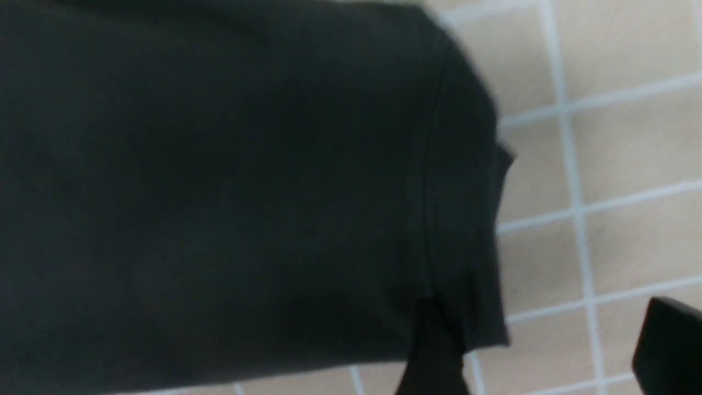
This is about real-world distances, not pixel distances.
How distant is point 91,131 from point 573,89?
0.14m

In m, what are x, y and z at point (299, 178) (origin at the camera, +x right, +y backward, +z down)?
(-0.018, -0.146, -0.008)

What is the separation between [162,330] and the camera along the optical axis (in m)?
0.16

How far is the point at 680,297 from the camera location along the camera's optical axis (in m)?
0.17

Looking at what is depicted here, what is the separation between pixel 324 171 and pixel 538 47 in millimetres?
70

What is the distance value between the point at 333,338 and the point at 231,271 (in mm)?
40

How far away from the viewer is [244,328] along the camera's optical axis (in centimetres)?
16.1

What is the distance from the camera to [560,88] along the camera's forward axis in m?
0.14

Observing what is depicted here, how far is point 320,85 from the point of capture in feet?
0.46

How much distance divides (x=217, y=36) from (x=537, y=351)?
0.14 meters

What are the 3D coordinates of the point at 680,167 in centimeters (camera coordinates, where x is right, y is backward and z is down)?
(9.6, -15.1, -1.2)

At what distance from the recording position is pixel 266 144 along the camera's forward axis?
0.14 meters

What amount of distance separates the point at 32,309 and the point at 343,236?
10.2 centimetres

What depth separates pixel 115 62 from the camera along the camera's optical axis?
13.6 centimetres

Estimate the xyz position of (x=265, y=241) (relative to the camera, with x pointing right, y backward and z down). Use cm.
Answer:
(-2.9, -15.2, 1.1)

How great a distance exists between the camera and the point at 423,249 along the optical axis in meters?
0.15

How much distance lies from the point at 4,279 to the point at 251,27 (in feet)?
0.36

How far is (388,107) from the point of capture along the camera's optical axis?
0.14m
